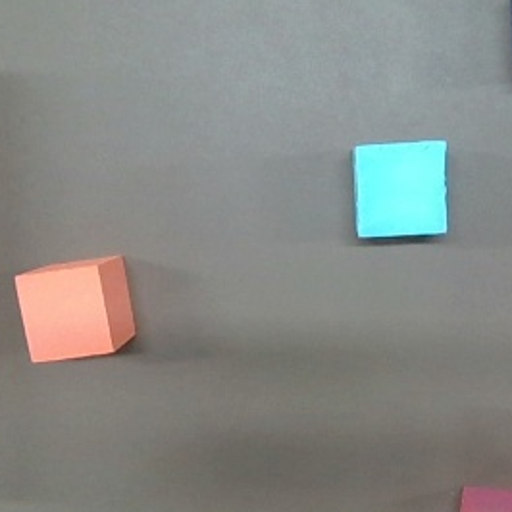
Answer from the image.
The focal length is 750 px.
Is the width of the block at (76, 310) too great for fingers that open to 9.9 cm?
Answer:
Nope.
Should the block at (76, 310) be moved right or left so that it lands in the horizontal middle of the photo?
Answer:
right
